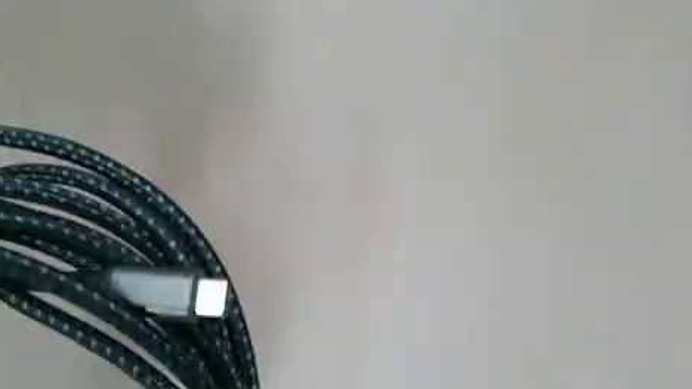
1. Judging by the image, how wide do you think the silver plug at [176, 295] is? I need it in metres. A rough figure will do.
Around 0.01 m, I'd say.
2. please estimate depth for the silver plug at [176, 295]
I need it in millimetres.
Roughly 133 mm.
